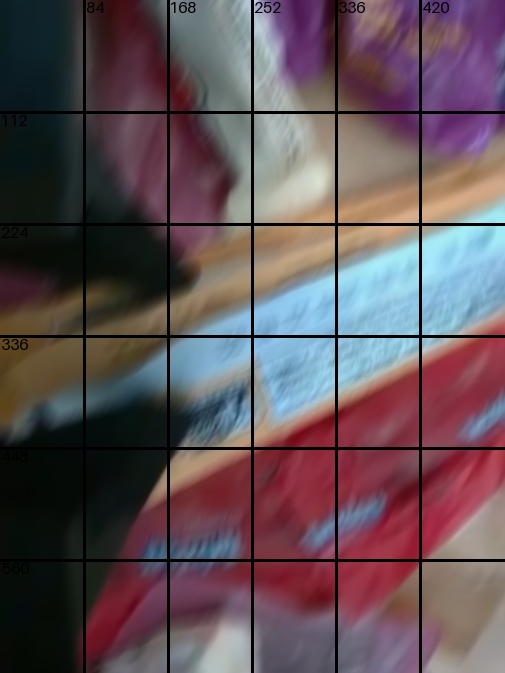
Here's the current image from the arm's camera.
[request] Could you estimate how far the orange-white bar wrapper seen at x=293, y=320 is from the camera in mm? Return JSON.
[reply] {"value_mm": 105}
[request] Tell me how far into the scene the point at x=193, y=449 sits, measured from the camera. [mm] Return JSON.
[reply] {"value_mm": 102}
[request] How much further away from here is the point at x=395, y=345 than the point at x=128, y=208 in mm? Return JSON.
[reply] {"value_mm": 45}
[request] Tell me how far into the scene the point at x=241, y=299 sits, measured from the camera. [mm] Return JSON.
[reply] {"value_mm": 102}
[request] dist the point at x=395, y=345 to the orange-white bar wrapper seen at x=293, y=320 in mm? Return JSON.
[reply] {"value_mm": 29}
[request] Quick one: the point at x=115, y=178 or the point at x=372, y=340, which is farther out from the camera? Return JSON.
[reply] {"value": "point at x=372, y=340"}
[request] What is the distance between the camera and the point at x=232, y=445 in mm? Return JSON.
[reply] {"value_mm": 105}
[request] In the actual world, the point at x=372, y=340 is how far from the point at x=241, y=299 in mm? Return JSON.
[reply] {"value_mm": 35}
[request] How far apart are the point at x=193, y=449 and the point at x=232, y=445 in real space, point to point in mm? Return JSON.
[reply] {"value_mm": 9}
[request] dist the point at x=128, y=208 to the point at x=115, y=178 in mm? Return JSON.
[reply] {"value_mm": 5}
